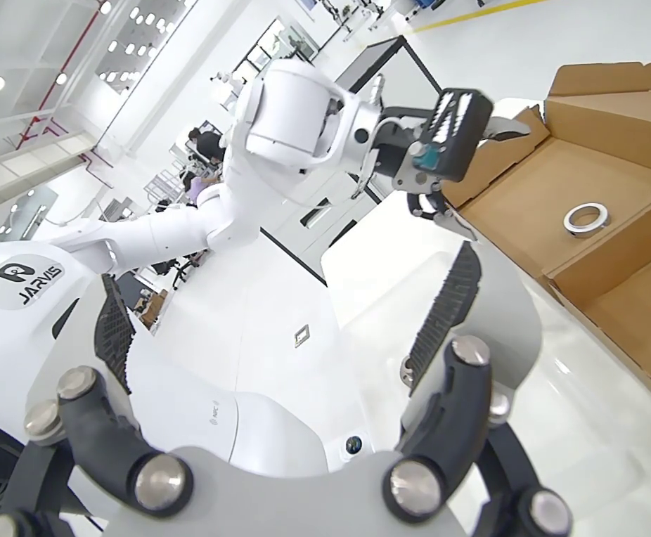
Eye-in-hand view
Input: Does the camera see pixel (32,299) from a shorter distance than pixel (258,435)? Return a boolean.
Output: true
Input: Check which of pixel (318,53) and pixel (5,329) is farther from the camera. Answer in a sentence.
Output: Pixel (318,53) is deeper.
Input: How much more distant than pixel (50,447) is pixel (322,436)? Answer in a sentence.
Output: It's 55.0 in farther away.
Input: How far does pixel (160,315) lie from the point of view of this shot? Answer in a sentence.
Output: I'd say 188.0 in.
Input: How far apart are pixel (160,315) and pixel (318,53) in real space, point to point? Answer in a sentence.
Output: My estimate is 181.3 in.
